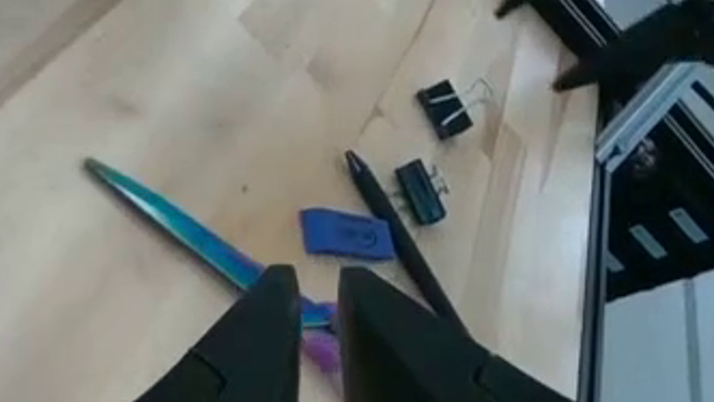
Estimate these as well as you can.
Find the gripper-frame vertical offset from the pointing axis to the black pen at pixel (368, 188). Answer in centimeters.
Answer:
Down 6.9 centimeters
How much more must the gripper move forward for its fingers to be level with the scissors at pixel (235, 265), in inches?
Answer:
Approx. 6.0 inches
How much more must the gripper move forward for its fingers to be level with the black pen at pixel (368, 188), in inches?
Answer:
Approx. 8.8 inches
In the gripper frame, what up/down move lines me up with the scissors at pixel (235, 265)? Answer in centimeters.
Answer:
Down 7.3 centimeters
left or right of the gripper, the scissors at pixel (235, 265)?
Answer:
Left
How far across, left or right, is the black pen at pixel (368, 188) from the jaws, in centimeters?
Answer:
Right 4.4 centimeters
